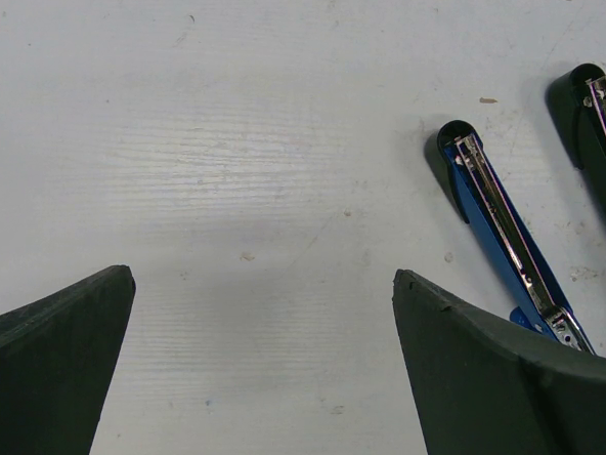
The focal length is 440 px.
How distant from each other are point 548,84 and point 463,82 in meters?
0.063

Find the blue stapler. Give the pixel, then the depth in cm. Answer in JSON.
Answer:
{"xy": [501, 225], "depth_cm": 28.6}

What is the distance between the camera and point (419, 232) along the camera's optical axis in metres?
0.304

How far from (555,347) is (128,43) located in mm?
277

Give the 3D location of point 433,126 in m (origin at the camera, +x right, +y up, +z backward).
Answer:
(0.087, 0.068, -0.303)

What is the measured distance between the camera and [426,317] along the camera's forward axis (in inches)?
4.63

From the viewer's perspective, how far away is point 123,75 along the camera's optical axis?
269 mm

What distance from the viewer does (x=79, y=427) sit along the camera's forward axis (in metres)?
0.107

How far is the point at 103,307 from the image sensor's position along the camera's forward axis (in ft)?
0.397

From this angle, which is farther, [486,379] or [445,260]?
[445,260]

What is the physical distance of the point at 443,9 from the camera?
0.300 metres

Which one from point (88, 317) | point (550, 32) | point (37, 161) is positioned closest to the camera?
point (88, 317)

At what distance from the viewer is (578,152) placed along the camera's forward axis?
30.8 centimetres

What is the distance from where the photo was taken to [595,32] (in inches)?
12.56

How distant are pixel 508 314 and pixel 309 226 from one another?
0.505ft

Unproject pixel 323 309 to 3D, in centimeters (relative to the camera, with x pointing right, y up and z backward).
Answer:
(1.4, -5.5, -29.6)

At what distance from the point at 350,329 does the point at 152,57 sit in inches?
8.54

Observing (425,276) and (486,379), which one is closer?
(486,379)
